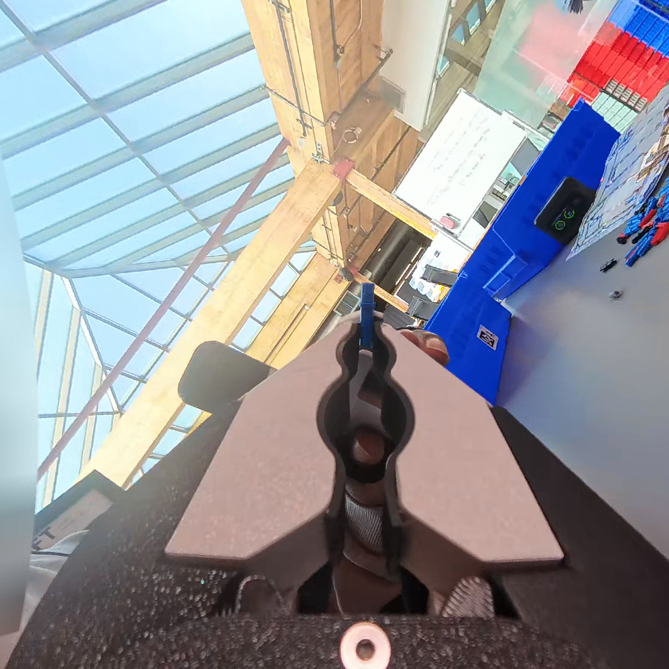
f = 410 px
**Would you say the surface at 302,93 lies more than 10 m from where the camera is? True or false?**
false

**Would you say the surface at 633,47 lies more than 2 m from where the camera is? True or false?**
true

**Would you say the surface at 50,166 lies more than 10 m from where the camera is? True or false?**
false

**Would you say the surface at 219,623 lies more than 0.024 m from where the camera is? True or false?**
true

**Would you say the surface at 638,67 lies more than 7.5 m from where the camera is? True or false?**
false

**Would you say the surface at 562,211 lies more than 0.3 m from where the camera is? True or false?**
true

